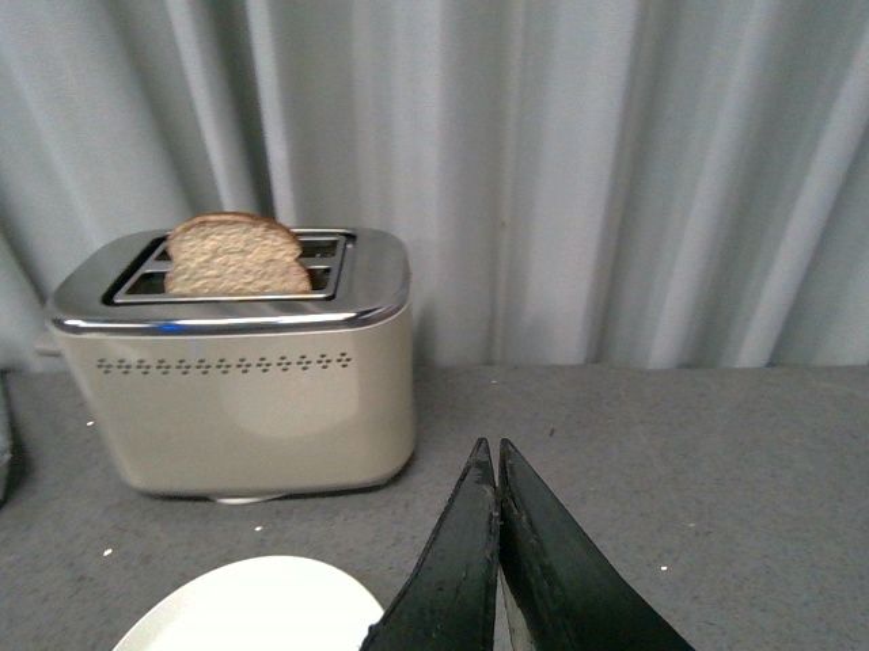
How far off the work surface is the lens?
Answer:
35.7 centimetres.
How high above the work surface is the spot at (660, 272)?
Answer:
10.8 centimetres.
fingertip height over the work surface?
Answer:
28.5 centimetres.
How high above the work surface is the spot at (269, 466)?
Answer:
4.8 centimetres.
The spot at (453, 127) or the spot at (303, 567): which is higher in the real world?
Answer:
The spot at (453, 127).
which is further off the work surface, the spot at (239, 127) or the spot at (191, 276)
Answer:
The spot at (239, 127).
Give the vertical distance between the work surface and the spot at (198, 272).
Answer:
19.3 centimetres.
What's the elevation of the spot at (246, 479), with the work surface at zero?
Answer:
3.3 centimetres.
